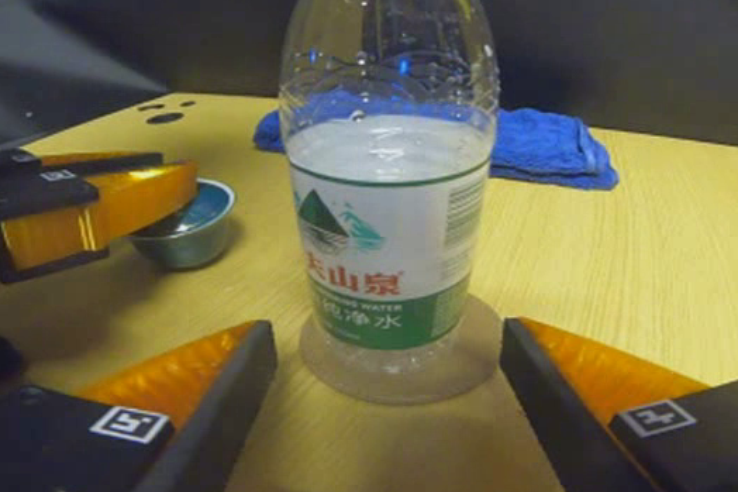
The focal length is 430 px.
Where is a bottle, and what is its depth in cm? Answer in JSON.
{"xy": [389, 68], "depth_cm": 11.5}
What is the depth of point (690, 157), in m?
0.39
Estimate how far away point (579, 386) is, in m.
0.09
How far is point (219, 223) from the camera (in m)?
0.25
